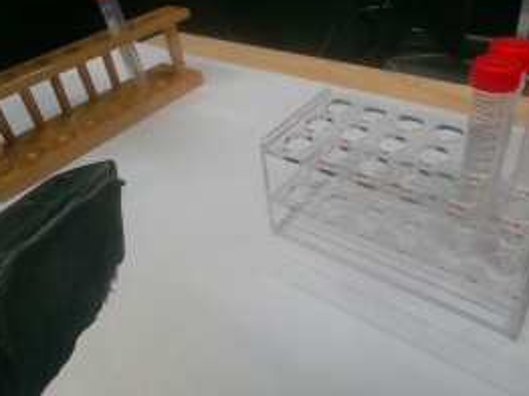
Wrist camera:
1. Hooking the red cap at (x=493, y=69) and towing it rightward across the picture would take it which way, away from the centre or toward the centre?
away from the centre
2. Counting pixel columns from the left edge, does the red cap at (x=493, y=69) come before the middle column?
no
